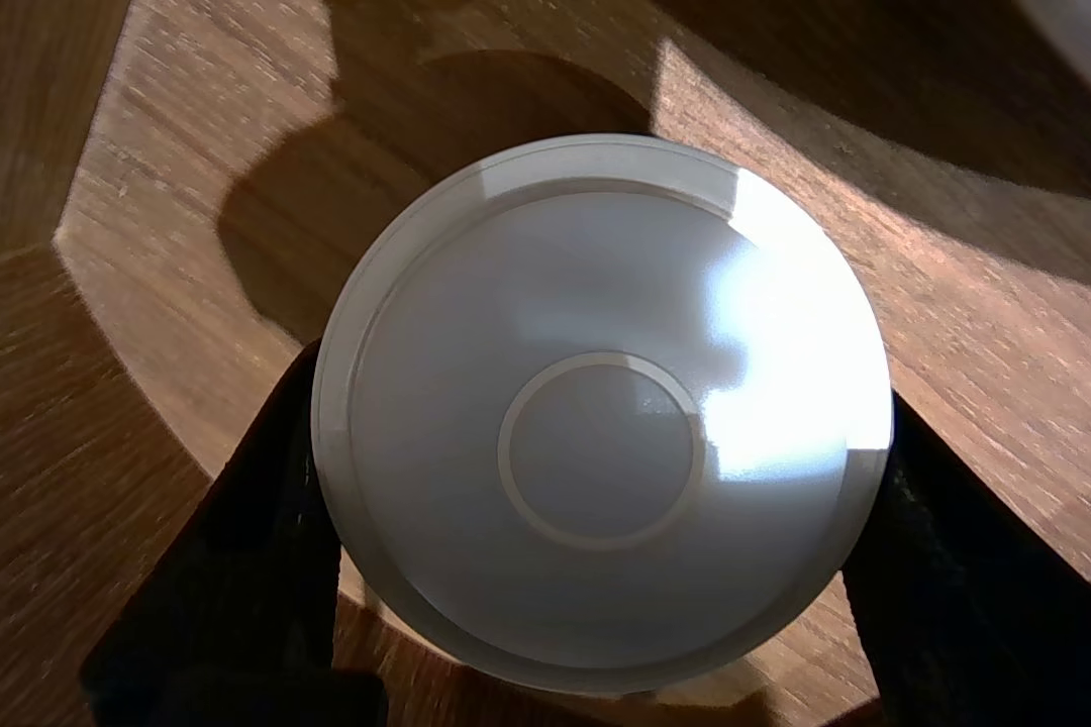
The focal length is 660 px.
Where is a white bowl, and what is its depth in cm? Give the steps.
Pixel: (603, 420)
Edge pixels: (333, 314), (867, 514)
Apparent size = sqrt((867 - 333)^2 + (514 - 314)^2) = 570 px
Real size: about 6.7 cm
Distance = focal length * real size / apparent size = 660 * 6.7 / 570 = 7.8 cm
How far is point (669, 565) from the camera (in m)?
0.077
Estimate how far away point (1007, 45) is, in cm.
11.4
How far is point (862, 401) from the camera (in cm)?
7.5
